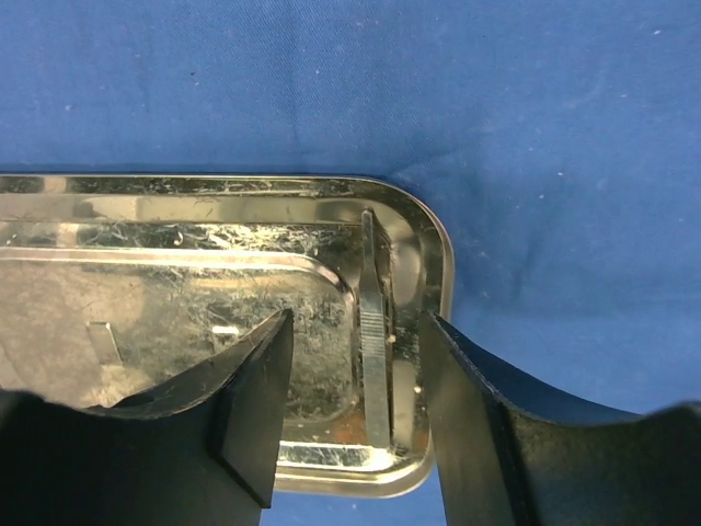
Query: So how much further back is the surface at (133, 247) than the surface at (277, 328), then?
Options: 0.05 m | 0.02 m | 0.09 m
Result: 0.05 m
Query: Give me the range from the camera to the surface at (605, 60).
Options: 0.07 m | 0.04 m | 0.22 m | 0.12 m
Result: 0.12 m
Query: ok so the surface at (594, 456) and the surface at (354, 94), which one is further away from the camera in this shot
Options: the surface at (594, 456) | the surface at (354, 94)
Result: the surface at (354, 94)
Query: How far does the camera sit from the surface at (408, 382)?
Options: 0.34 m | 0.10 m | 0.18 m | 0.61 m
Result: 0.18 m
